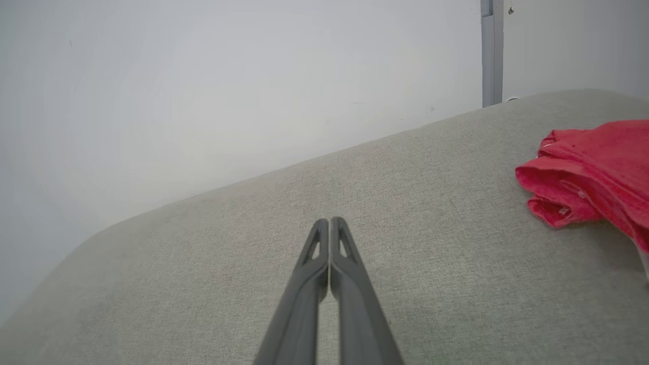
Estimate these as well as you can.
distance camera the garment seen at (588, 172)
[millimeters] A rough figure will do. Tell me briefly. Maybe 158 millimetres.
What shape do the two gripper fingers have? Long and tapered to a point
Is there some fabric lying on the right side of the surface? Yes, there is red fabric on the right.
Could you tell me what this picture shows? A grey two-fingered gripper points over a beige-grey surface with a crumpled red cloth on the right and a pale wall behind.
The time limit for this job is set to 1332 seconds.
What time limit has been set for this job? The time limit is 1332 seconds.
